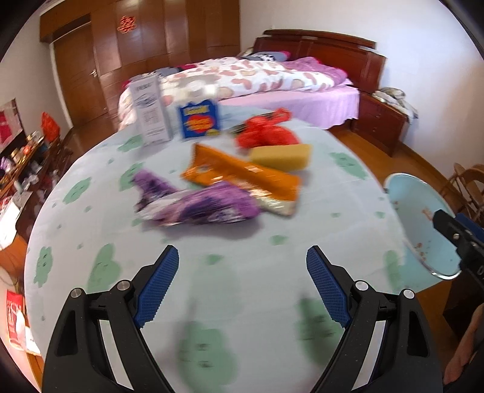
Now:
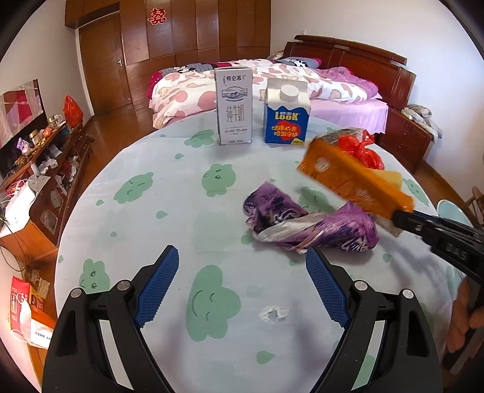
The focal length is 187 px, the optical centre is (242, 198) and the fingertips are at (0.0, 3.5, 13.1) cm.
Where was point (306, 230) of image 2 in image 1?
[172, 205]
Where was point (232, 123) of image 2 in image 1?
[151, 125]
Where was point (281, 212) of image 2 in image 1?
[159, 193]
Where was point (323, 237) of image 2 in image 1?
[185, 210]
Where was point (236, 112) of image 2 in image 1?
[152, 115]
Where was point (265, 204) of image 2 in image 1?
[142, 188]
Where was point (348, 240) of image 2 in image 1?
[213, 211]
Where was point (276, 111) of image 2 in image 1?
[184, 108]
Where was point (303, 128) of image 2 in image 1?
[214, 118]
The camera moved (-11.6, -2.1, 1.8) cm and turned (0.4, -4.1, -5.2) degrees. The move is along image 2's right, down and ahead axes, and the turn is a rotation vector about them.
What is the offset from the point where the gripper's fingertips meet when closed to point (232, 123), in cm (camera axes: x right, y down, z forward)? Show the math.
In image 1: (151, 125)
Lens distortion: too large to triangulate
Depth by eye ≈ 28.1 cm
Right of the camera ≈ -1.6 cm
Down from the camera ≈ -12.0 cm
From the fingertips = (right, down, depth) - fingertips = (-1.6, -12.0, 28.1) - (0.0, 3.5, 13.1) = (-1.6, -15.5, 15.0) cm
If I closed now, would that point be between the fingertips? no
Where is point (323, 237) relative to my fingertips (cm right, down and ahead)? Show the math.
In image 1: (185, 210)
Lens distortion: too large to triangulate
Depth by eye ≈ 15.2 cm
Right of the camera ≈ 7.2 cm
Down from the camera ≈ 3.5 cm
From the fingertips = (right, down, depth) - fingertips = (7.2, 3.5, 15.2) - (0.0, 3.5, 13.1) = (7.2, 0.0, 2.1) cm
If I closed now, would that point be between the fingertips? no
